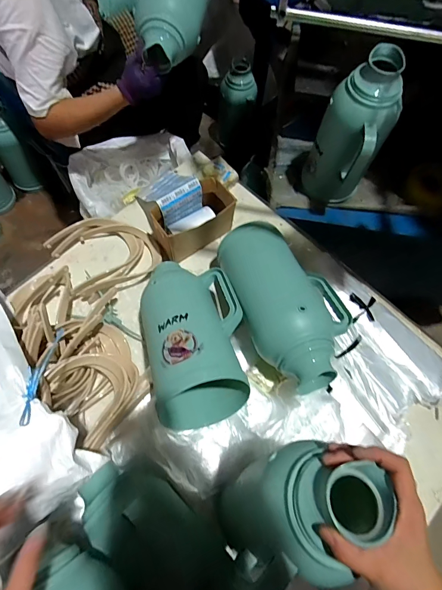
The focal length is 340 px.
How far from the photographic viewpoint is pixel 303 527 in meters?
0.349

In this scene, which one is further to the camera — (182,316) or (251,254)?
(251,254)

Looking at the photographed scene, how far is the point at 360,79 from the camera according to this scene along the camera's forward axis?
0.683 metres

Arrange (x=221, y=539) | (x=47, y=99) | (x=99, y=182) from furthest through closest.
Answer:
(x=99, y=182) → (x=47, y=99) → (x=221, y=539)

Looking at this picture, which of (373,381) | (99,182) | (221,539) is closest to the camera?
(221,539)

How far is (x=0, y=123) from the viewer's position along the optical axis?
121.0cm

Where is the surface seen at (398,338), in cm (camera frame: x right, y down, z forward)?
(41.2, 10.0, 78.9)

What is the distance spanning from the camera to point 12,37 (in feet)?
2.461

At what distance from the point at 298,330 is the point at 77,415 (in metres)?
0.472

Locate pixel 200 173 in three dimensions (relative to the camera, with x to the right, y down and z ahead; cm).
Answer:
(-5.6, -33.3, 93.7)

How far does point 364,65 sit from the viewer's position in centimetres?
66.9

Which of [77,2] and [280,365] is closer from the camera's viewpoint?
[280,365]

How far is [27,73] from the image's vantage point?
0.798 metres

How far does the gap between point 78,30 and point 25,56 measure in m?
0.173

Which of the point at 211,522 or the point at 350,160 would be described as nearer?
the point at 211,522

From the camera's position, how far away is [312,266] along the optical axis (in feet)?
2.763

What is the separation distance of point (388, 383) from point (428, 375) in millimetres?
96

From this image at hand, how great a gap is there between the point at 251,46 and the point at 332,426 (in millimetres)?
1564

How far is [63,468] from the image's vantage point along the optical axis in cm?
46.1

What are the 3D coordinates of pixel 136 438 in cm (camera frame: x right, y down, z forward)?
(-15.6, 26.6, 62.9)

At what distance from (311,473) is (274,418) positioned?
10.56 inches

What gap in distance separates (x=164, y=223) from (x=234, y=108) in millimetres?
856

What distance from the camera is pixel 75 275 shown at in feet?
2.721
